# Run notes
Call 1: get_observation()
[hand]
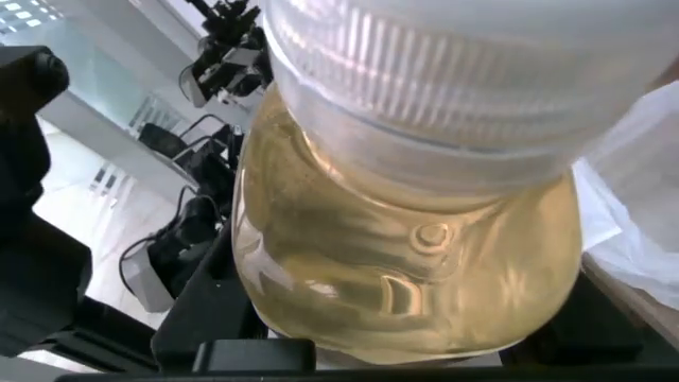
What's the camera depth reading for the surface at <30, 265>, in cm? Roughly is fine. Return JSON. {"answer_cm": 23}
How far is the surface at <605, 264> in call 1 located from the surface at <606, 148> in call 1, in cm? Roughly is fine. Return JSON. {"answer_cm": 16}
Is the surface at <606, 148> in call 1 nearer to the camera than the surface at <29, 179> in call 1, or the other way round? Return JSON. {"answer": "surface at <29, 179> in call 1"}
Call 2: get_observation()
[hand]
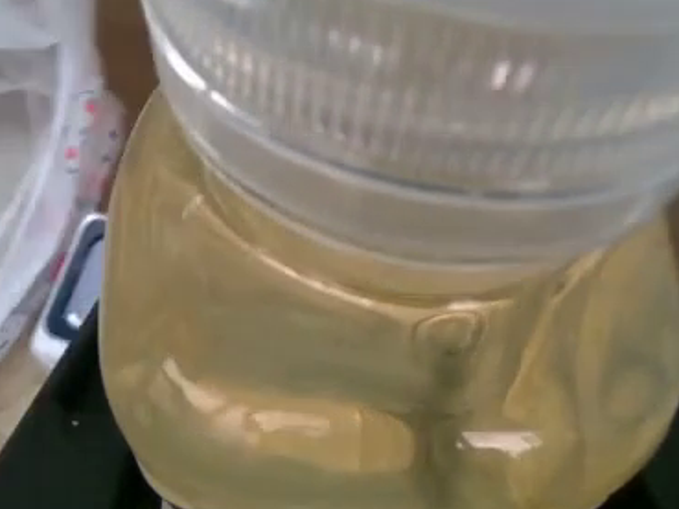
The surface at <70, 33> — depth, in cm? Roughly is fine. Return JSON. {"answer_cm": 46}
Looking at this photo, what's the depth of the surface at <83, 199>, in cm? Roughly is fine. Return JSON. {"answer_cm": 45}
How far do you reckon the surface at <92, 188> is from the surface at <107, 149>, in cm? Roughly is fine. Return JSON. {"answer_cm": 4}
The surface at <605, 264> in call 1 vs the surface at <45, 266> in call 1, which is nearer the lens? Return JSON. {"answer": "surface at <45, 266> in call 1"}
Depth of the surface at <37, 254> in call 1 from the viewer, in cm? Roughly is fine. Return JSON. {"answer_cm": 23}
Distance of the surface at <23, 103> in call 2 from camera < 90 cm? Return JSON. {"answer": true}
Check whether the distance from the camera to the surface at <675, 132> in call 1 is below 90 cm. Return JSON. {"answer": true}
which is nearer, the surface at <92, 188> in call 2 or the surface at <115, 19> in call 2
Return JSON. {"answer": "surface at <92, 188> in call 2"}
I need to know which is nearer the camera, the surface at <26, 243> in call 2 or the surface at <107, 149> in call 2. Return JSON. {"answer": "surface at <26, 243> in call 2"}
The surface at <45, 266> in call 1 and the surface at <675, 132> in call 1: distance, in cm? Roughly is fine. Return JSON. {"answer_cm": 68}
